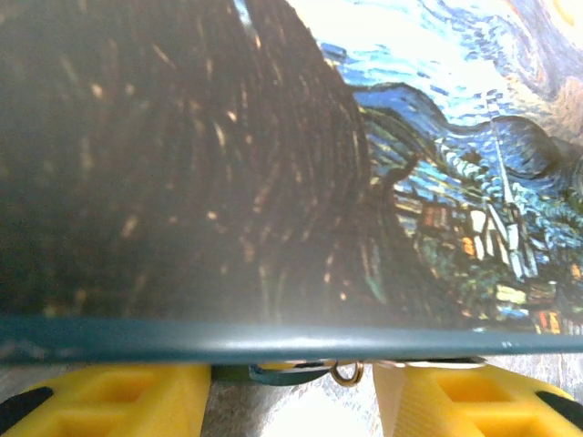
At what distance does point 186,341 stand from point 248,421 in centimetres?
7.2

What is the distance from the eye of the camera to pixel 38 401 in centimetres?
6.1

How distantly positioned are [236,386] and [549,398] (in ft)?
0.24

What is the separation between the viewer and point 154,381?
68 mm

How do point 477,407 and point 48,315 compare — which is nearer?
point 48,315

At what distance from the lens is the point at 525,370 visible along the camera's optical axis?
0.592ft

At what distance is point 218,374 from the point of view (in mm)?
100

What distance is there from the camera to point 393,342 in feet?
0.17

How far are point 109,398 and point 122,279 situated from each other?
1.69 inches

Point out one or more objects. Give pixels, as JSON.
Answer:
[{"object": "little metal ring", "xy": [346, 372]}, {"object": "padlock", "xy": [273, 372]}]

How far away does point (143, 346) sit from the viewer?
1.62 inches

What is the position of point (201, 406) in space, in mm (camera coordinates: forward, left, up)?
(87, 21, -46)

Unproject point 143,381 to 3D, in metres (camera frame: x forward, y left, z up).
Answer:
(0.070, 0.028, -0.032)

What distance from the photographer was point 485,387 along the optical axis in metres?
0.07

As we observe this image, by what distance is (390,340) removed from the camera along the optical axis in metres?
0.05

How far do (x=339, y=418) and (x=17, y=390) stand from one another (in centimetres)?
9.0
